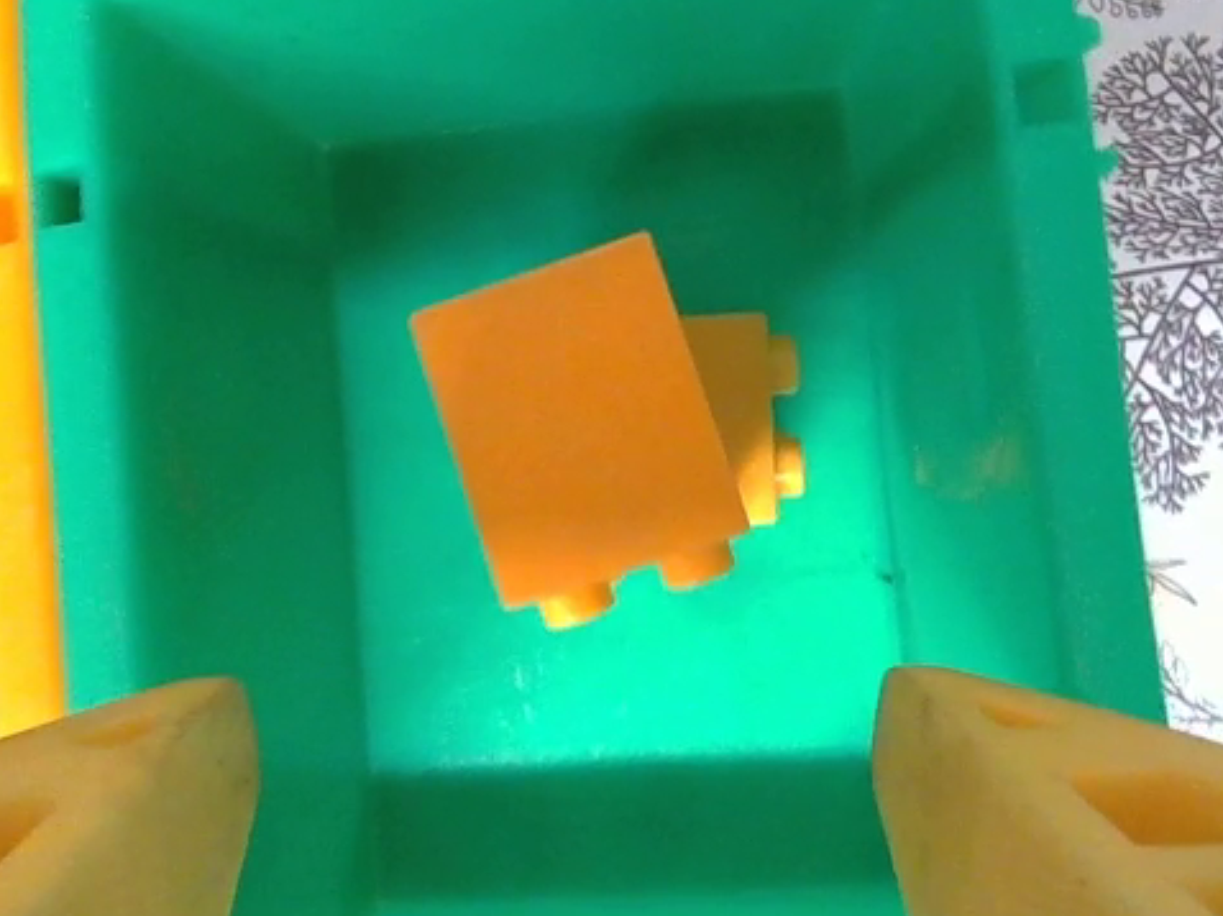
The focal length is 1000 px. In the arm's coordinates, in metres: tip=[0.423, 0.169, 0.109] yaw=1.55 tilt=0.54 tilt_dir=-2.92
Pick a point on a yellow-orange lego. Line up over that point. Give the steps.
Yellow-orange lego: at (571, 413)
Where the gripper would land: (630, 574)
Offset right in the image ~ -0.003 m
Offset up in the image ~ 0.029 m
Image right, in the arm's axes = (cos(yaw), sin(yaw)) = (cos(1.55), sin(1.55)) = (0.021, 1.000)
Image up, in the arm's axes = (-sin(yaw), cos(yaw)) = (-1.000, 0.021)
Move = offset right * image right + offset up * image up = -0.003 * (0.021, 1.000) + 0.029 * (-1.000, 0.021) = (-0.029, -0.002) m
Target = tip + move = (0.423, 0.169) + (-0.029, -0.002) = (0.394, 0.167) m
Distance to move = sqrt((-0.029)**2 + (-0.002)**2) = 0.029 m
Lined up before moving (within 0.02 m)? 0.029 >= 0.02, so no
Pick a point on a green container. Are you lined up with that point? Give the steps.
Green container: at (190, 369)
Where the gripper would land: (630, 574)
Offset right in the image ~ -0.053 m
Offset up in the image ~ 0.036 m
Image right, in the arm's axes = (cos(yaw), sin(yaw)) = (cos(1.55), sin(1.55)) = (0.021, 1.000)
Image up, in the arm's axes = (-sin(yaw), cos(yaw)) = (-1.000, 0.021)
Move = offset right * image right + offset up * image up = -0.053 * (0.021, 1.000) + 0.036 * (-1.000, 0.021) = (-0.037, -0.052) m
Target = tip + move = (0.423, 0.169) + (-0.037, -0.052) = (0.386, 0.117) m
Distance to move = sqrt((-0.037)**2 + (-0.052)**2) = 0.064 m
Lined up (within 0.02 m)? 0.064 >= 0.02, so no
